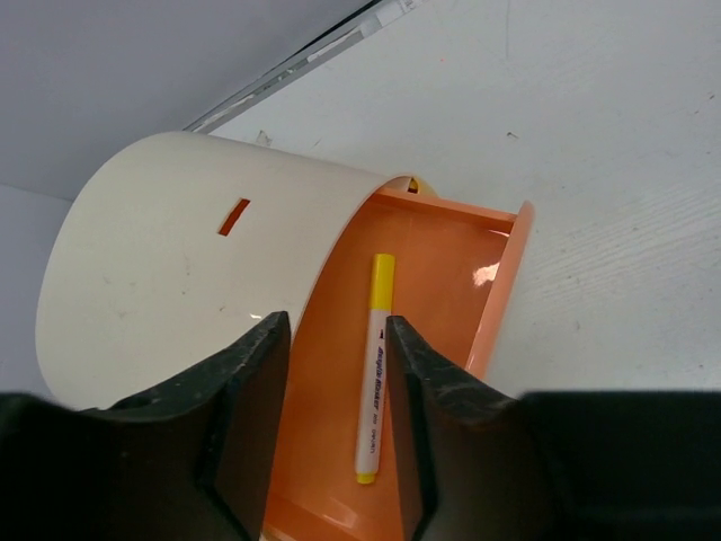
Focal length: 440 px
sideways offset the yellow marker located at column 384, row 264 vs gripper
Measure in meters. Right by 0.022 meters.
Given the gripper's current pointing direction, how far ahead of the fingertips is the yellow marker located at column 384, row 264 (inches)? About 2.9 inches.
